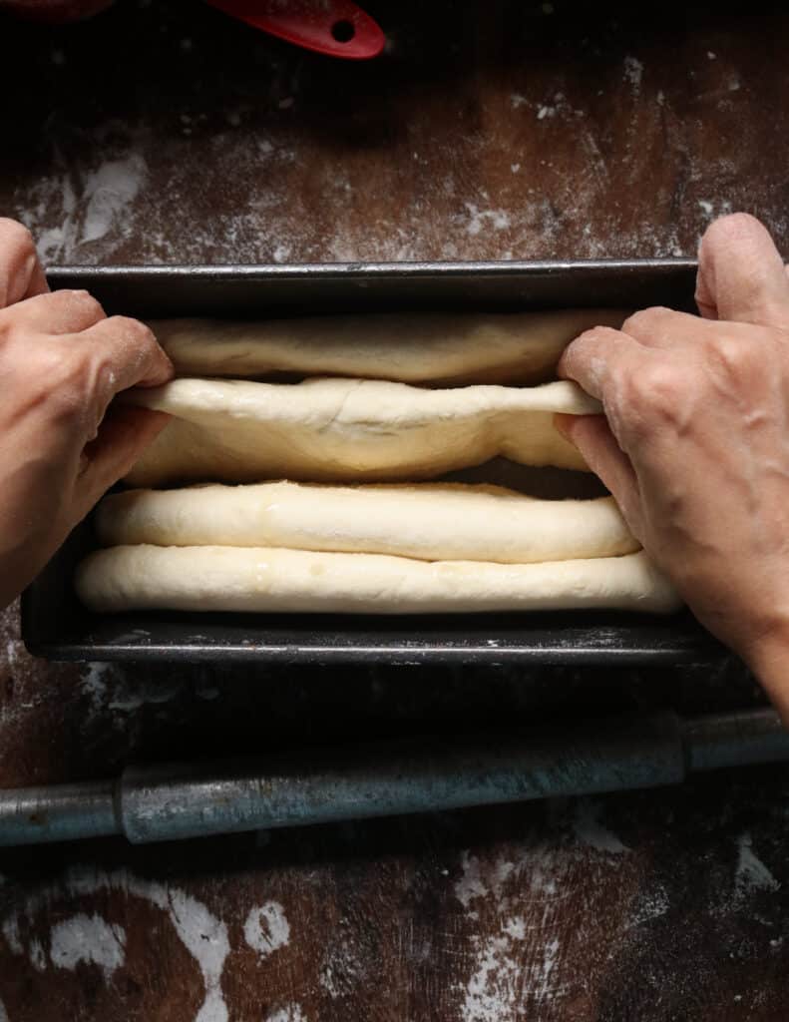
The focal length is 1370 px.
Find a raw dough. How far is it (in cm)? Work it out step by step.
Location: (359, 583)
Edge pixels: (77, 579), (669, 587)
Apparent size = sqrt((669 - 77)**2 + (587 - 579)**2) = 592 px
Actual size ~ 19.9 cm
Distance from the camera = focal length * actual size / apparent size = 1370 * 19.9 / 592 = 46.1 cm
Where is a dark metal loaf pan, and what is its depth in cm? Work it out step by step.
Location: (360, 633)
Edge pixels: (28, 592), (692, 305)
Apparent size = sqrt((692 - 28)**2 + (592 - 305)**2) = 723 px
Actual size ~ 24.1 cm
Distance from the camera = focal length * actual size / apparent size = 1370 * 24.1 / 723 = 45.7 cm
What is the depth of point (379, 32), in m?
0.514
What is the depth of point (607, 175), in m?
0.526
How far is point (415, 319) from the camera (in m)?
0.463
